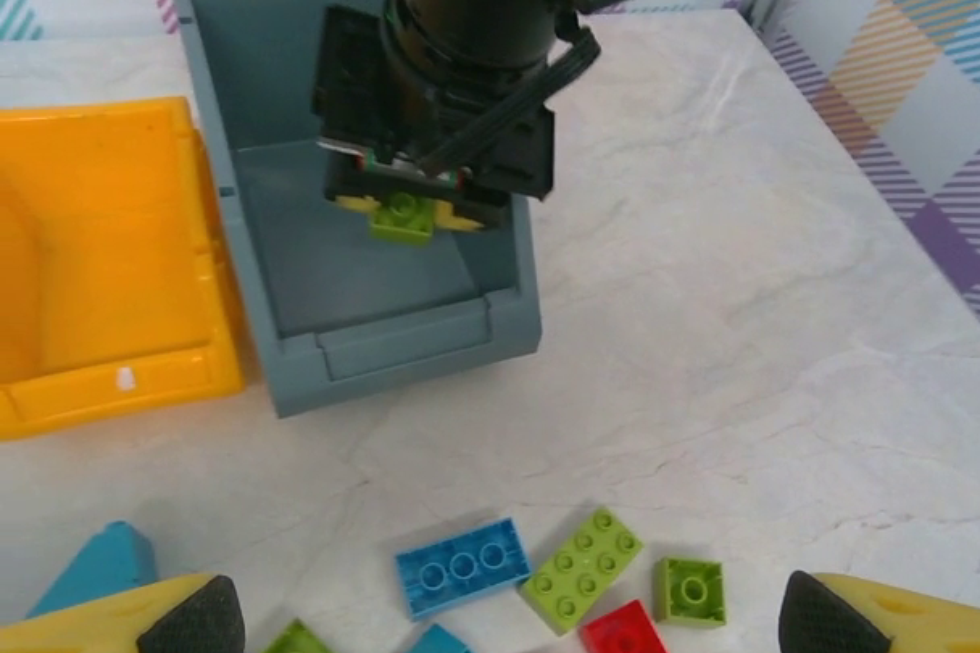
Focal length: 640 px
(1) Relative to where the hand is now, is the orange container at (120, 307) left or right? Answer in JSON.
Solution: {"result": "left"}
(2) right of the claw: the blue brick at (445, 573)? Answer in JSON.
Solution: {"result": false}
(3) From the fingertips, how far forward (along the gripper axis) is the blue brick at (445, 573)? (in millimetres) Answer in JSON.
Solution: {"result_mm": 169}
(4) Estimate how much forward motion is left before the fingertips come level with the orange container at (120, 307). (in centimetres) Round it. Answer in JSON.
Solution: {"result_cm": 29}
